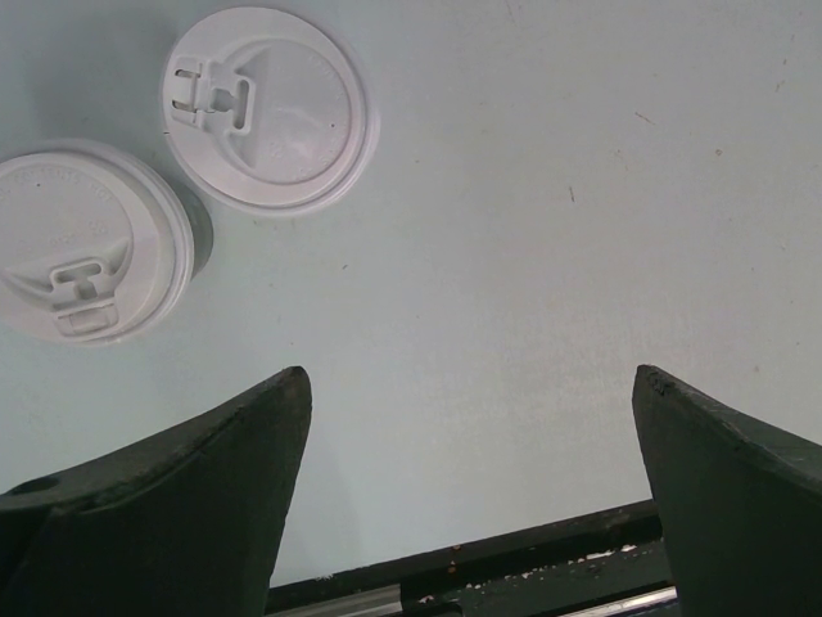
Relative to the hand, does the white lid at 271,127 fall on the left or right?
A. right
B. left
B
After going 30 cm forward, am I still short of the white lid at 271,127?
A. No
B. Yes
A
